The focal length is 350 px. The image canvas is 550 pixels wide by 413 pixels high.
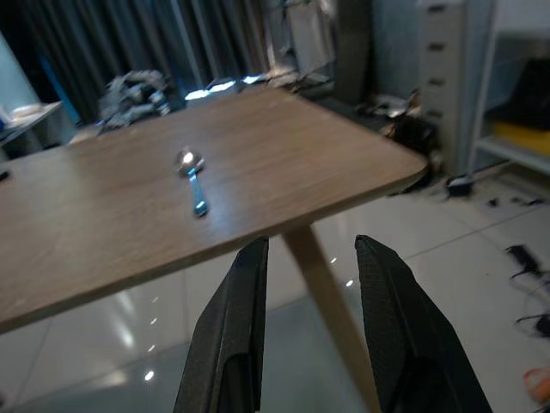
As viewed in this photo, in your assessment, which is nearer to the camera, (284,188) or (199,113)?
(284,188)

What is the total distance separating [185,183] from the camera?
18.79 inches

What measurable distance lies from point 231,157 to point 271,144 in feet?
0.20

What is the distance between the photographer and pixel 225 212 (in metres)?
0.39

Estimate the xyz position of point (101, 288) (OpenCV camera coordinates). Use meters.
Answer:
(-0.157, 0.078, 0.325)

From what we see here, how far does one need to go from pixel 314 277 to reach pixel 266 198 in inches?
5.79

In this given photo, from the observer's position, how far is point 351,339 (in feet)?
1.74

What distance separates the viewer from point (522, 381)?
2.688ft

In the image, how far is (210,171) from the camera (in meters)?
0.49

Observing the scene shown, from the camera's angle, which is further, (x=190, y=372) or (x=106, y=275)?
(x=106, y=275)

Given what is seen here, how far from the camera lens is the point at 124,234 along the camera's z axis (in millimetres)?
399

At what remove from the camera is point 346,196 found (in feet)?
1.16

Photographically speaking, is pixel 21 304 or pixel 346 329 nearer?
pixel 21 304

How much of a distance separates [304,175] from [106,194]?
0.29 metres

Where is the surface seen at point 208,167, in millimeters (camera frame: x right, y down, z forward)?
(-93, -51, 510)

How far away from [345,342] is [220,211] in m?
0.29

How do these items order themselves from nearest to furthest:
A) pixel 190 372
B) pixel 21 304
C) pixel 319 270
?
pixel 190 372 → pixel 21 304 → pixel 319 270

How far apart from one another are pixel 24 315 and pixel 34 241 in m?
0.15

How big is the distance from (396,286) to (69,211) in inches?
20.29

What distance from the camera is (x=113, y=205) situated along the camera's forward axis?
0.47 metres

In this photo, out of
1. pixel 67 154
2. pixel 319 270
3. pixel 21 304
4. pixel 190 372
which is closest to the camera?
pixel 190 372

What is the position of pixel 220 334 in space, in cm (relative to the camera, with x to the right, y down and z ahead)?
(-1.1, 2.6, 7.1)

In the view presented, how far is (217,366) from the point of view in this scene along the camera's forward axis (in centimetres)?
6.5
